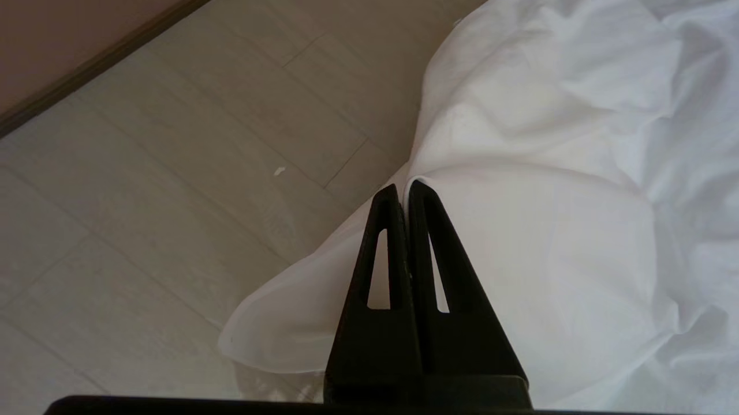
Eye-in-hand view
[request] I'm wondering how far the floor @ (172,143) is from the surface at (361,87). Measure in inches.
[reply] 20
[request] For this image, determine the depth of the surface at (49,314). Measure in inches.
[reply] 28
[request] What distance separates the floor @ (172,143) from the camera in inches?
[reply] 34
